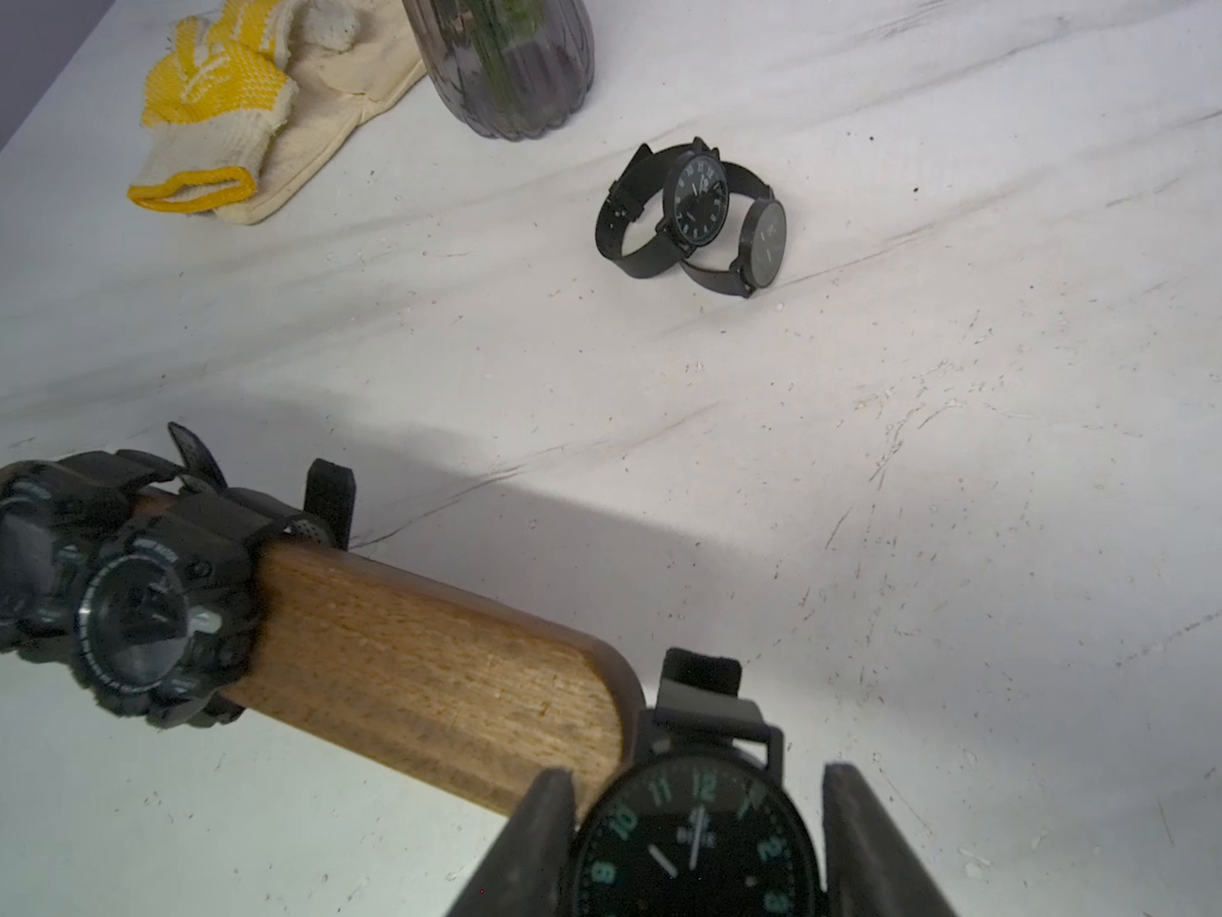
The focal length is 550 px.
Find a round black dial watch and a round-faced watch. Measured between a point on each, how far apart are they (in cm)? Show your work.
Round black dial watch: at (695, 901), depth ≈ 8.6 cm
Round-faced watch: at (761, 244), depth ≈ 27.6 cm
Difference in the image plane ≈ 17.4 cm
Depth difference = 27.6 - 8.6 = 19.0 cm
Total distance = √(difference in the image plane² + depth difference²) = √(17.4² + 19.0²) = 25.8 cm
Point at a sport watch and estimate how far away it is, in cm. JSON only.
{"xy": [170, 610], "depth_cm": 16.4}
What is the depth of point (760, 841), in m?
0.088
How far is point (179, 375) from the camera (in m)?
0.315
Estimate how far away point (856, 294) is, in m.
0.294
